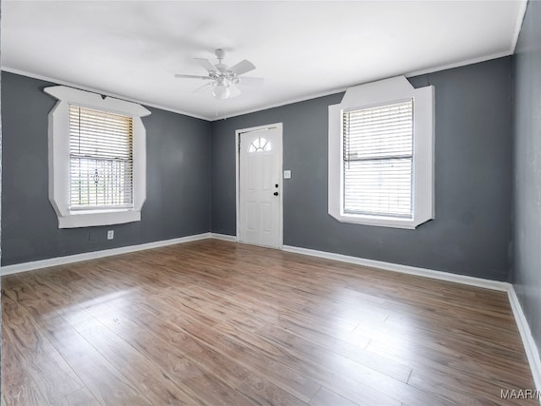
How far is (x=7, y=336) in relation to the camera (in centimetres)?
189

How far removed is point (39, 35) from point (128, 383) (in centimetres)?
296

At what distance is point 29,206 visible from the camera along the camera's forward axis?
339 centimetres

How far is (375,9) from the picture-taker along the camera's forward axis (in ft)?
7.36

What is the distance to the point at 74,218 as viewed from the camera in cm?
372

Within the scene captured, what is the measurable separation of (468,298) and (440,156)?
1532 mm

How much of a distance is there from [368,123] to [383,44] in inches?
48.6

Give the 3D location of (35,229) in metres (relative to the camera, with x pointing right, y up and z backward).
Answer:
(-2.93, -0.33, -3.44)

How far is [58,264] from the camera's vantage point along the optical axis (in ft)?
11.9

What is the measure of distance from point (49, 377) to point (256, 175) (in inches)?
157

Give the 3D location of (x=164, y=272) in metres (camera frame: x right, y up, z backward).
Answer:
(-1.29, -0.84, -3.43)

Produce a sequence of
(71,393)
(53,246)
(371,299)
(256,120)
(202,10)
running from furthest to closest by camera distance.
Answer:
1. (256,120)
2. (53,246)
3. (371,299)
4. (202,10)
5. (71,393)

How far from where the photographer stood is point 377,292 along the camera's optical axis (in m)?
2.90

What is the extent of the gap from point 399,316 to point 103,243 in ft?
12.9

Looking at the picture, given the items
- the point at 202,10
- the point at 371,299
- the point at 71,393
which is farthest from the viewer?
the point at 371,299

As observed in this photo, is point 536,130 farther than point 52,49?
No

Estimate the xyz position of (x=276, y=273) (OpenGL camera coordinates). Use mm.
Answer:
(62, -852, -3480)

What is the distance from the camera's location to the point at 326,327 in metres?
2.16

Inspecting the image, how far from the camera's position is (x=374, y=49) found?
2.88 meters

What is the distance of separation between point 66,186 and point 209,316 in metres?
2.81

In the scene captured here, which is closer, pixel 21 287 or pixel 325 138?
pixel 21 287

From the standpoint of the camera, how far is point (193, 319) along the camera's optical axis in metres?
2.25

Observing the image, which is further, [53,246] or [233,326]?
[53,246]
